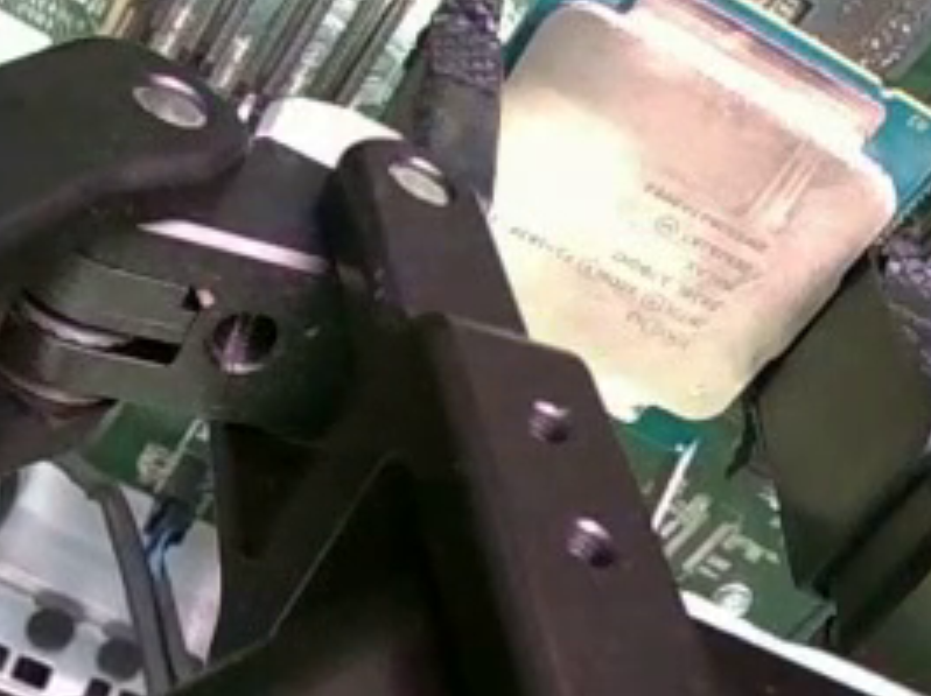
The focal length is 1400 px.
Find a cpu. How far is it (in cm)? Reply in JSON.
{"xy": [673, 215], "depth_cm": 14.4}
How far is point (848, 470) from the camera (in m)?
0.136
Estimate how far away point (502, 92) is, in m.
0.138
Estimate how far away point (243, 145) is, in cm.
10.8
